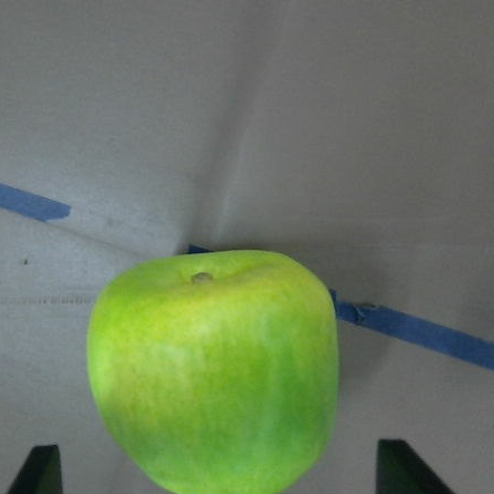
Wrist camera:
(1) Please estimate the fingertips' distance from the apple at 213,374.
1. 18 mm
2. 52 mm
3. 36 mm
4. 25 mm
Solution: 3. 36 mm
